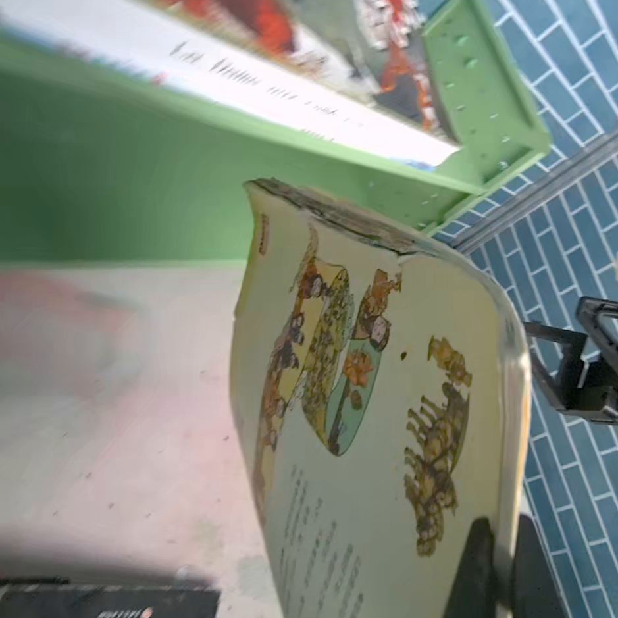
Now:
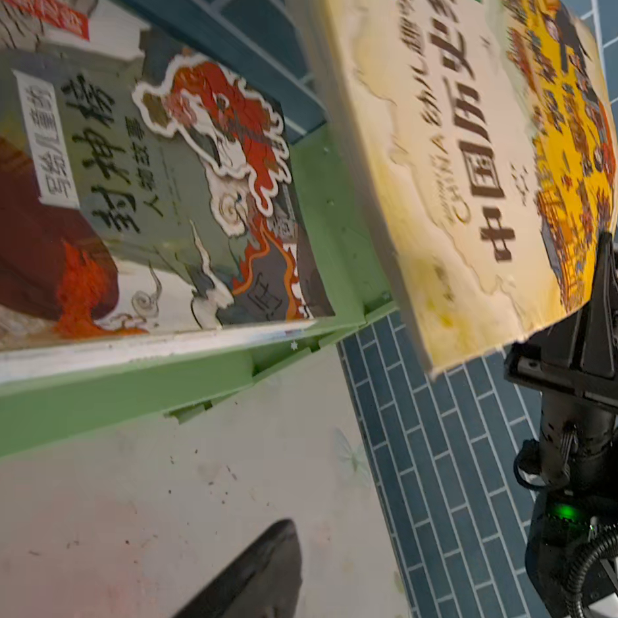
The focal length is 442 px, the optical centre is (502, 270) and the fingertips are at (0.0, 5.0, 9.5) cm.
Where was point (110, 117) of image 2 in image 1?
out of view
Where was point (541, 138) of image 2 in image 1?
out of view
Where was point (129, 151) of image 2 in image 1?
out of view
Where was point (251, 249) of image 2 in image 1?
[391, 65]
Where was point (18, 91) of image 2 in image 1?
out of view
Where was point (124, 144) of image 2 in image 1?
out of view
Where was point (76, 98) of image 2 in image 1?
out of view
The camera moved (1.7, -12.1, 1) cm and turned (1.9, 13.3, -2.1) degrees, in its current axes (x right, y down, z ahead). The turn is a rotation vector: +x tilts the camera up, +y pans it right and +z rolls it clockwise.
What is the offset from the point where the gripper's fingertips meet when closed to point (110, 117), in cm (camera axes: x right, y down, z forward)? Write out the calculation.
Match in image 1: out of view, so can't triangulate
Depth by eye ≈ 22.5 cm
Right of the camera ≈ -19.9 cm
Down from the camera ≈ -7.4 cm
Offset = (right, down, depth) - fingertips = (-19.9, -7.4, 22.5) - (0.0, 5.0, 9.5) = (-19.9, -12.4, 13.0) cm
Is that point where the fingertips would close? no
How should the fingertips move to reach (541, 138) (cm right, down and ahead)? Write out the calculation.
Match in image 1: out of view, so can't triangulate
Depth by eye ≈ 19.9 cm
Right of the camera ≈ 1.8 cm
Down from the camera ≈ -5.6 cm
Offset = (right, down, depth) - fingertips = (1.8, -5.6, 19.9) - (0.0, 5.0, 9.5) = (1.8, -10.6, 10.4) cm
Is that point where the fingertips would close? no
